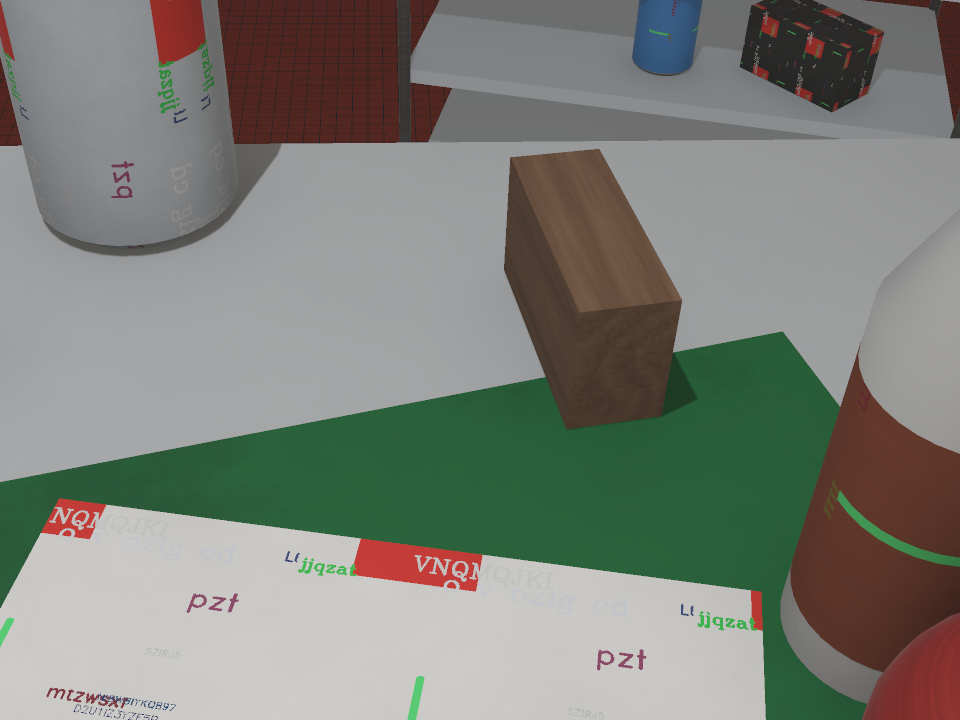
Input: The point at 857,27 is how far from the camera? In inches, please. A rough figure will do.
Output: 50 inches
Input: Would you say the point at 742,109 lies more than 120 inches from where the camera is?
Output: No
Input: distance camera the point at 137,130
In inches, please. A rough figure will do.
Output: 17 inches
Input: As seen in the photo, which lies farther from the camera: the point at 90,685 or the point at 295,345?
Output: The point at 295,345
